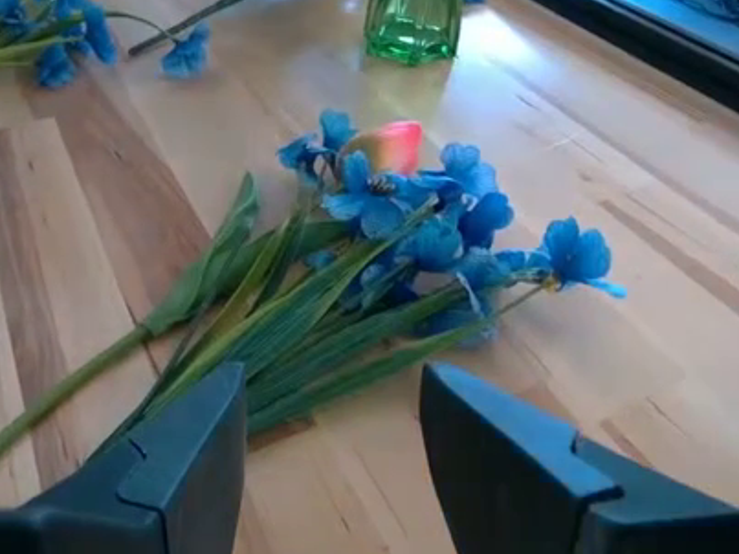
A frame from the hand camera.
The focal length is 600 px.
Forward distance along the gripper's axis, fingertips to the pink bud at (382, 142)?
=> Approx. 170 millimetres
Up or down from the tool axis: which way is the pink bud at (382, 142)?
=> Up
